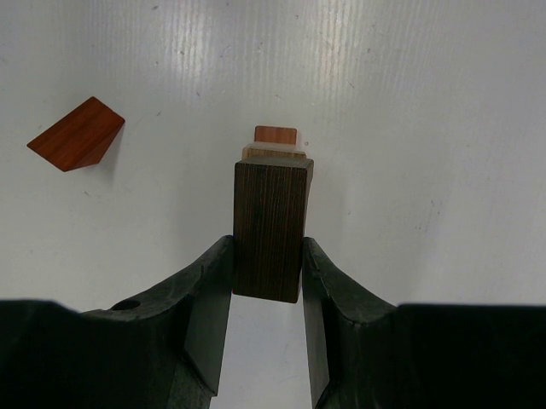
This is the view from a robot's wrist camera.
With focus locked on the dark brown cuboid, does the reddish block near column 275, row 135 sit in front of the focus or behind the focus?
Behind the focus.
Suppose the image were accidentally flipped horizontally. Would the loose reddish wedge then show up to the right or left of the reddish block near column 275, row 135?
Right.
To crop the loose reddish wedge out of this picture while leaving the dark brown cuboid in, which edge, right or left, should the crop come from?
Left.
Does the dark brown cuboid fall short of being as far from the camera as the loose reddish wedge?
Yes.
